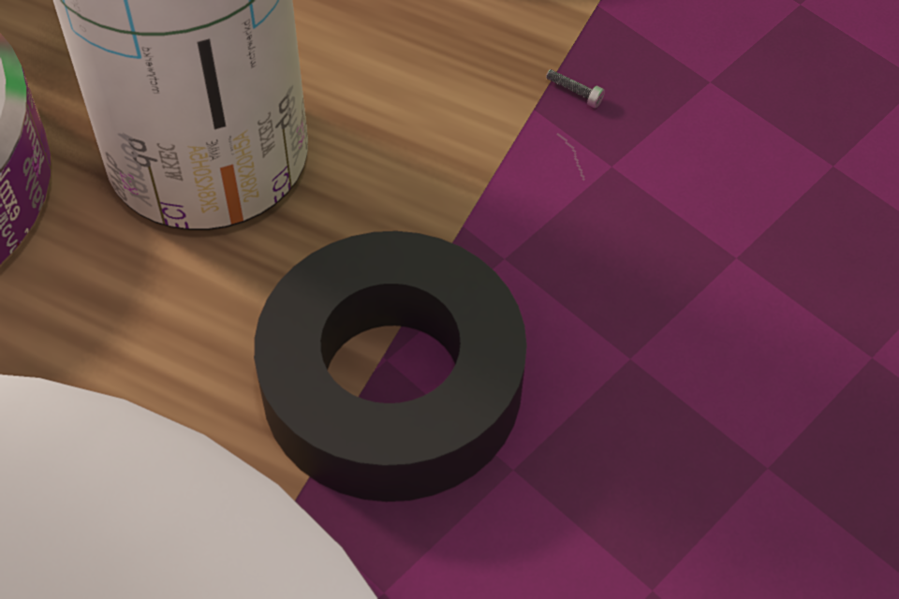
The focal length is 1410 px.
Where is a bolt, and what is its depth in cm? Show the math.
Location: (578, 88)
Endpoints: (548, 73), (601, 99)
Apparent size = sqrt((601 - 548)**2 + (99 - 73)**2) = 59 px
Actual size ~ 1.7 cm
Distance = focal length * actual size / apparent size = 1410 * 1.7 / 59 = 40.6 cm
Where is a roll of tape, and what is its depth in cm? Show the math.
Location: (387, 296)
Endpoints: (390, 231), (390, 501)
Apparent size = 501 - 231 = 270 px
Actual size ~ 6.5 cm
Distance = focal length * actual size / apparent size = 1410 * 6.5 / 270 = 33.9 cm
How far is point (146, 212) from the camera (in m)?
0.356
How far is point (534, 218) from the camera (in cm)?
36.5
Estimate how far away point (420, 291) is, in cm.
33.1
